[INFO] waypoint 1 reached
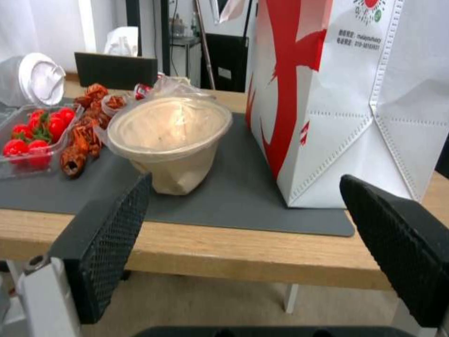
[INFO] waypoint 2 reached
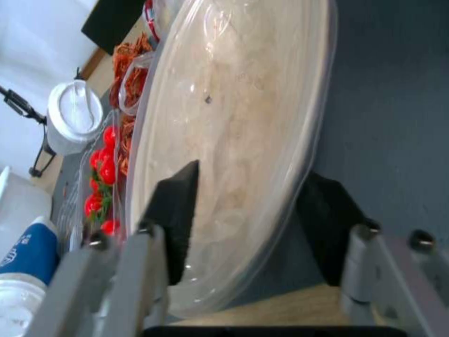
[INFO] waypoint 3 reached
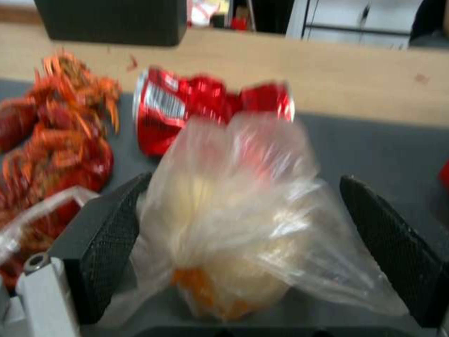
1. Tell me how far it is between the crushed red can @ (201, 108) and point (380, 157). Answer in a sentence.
My estimate is 16.9 centimetres.
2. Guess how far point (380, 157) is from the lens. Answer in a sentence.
It's 21.2 centimetres away.
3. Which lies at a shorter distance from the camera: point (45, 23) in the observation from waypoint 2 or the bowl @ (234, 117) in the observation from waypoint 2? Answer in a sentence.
The nearer one is the bowl @ (234, 117) in the observation from waypoint 2.
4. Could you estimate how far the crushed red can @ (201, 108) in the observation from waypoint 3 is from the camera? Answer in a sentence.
Its depth is about 18.6 centimetres.
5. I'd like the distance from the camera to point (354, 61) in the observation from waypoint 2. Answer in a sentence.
The camera is 15.4 centimetres from point (354, 61) in the observation from waypoint 2.
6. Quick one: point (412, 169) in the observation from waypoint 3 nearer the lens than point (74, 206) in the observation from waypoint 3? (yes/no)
no
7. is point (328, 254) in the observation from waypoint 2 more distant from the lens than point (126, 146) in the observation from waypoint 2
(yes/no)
no
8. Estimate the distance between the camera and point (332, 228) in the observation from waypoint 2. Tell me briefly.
Roughly 9.0 centimetres.
